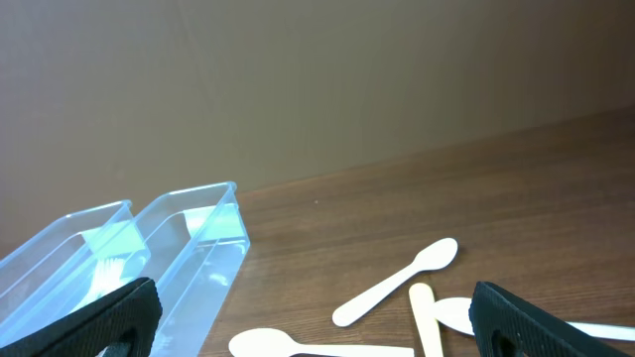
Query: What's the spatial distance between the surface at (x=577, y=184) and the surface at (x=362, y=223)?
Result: 27.9 cm
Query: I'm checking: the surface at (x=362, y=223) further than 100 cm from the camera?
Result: No
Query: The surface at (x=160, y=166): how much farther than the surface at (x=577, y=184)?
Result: 24.2 cm
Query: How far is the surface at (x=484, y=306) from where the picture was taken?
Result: 8.8 cm
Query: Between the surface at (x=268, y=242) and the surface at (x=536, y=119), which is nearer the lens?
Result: The surface at (x=268, y=242)
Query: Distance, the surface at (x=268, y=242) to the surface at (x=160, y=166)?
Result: 32.5 cm
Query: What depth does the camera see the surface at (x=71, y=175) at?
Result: 66.5 cm
